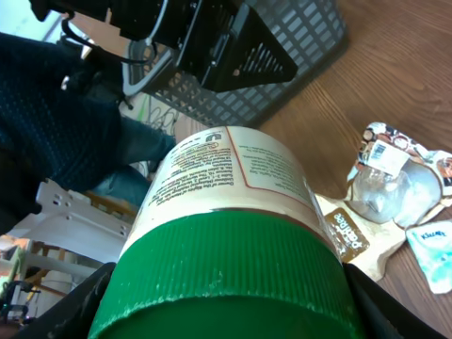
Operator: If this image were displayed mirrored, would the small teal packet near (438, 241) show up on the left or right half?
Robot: Left
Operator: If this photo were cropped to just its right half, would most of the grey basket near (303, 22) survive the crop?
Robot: Yes
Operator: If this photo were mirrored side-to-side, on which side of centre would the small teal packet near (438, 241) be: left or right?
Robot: Left
